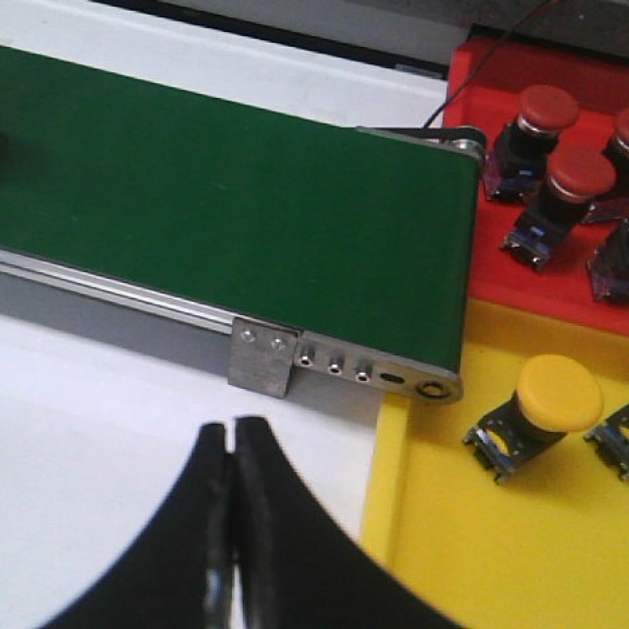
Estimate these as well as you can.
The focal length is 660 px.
Question: If I flick the yellow button at [558, 393] sideways toward whichever left-or-right border of the image is closest, does it go right or left?
Answer: right

Question: If this photo were mirrored left to right, would the yellow button at [558, 393] end up on the right half?
Answer: no

Question: Would a gripper nudging the yellow tray at [555, 547] straight to the image's closest side edge push it left or right?
Answer: right

